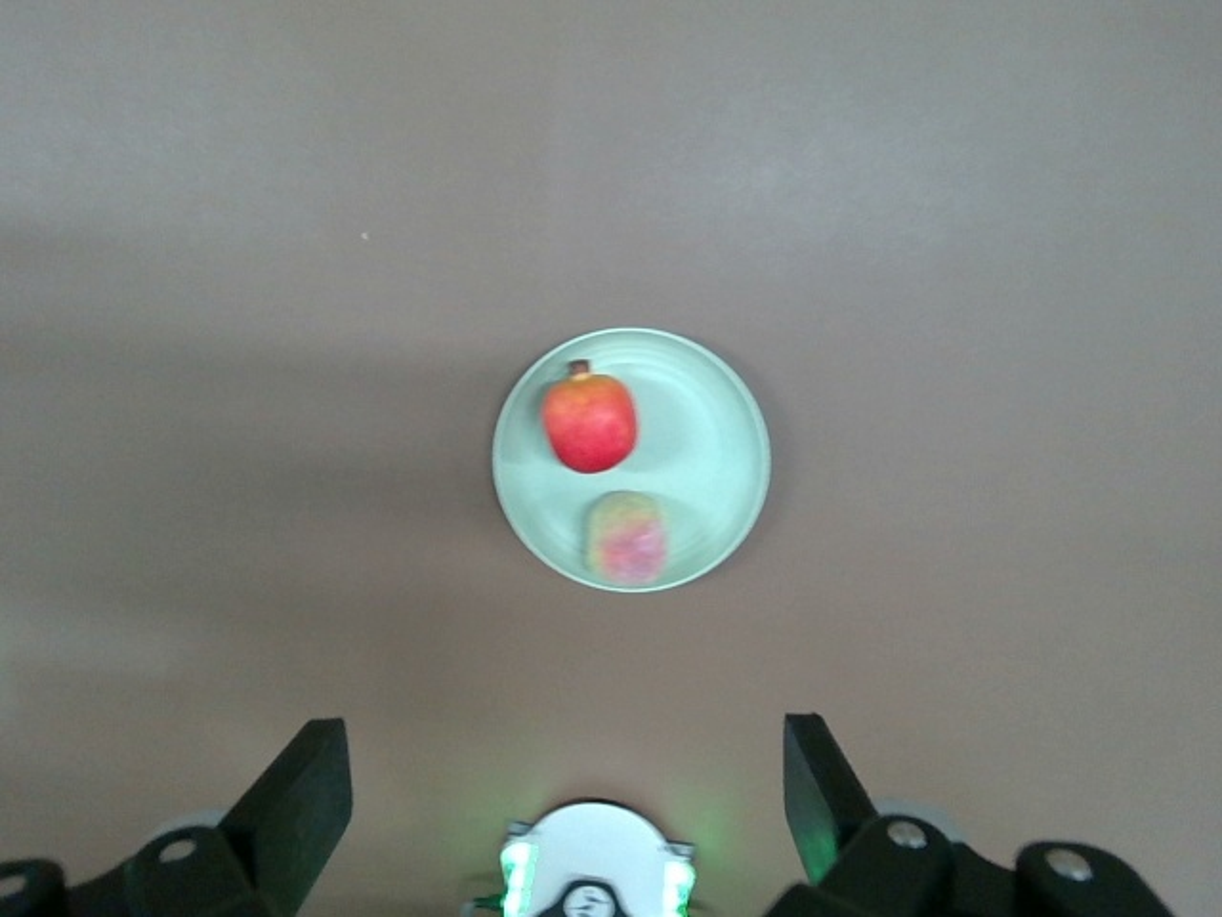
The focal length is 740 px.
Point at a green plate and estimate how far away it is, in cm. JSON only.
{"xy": [701, 459], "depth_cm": 62.3}
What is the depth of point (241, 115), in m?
0.59
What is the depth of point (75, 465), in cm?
67.6
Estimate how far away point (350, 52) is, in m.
0.57
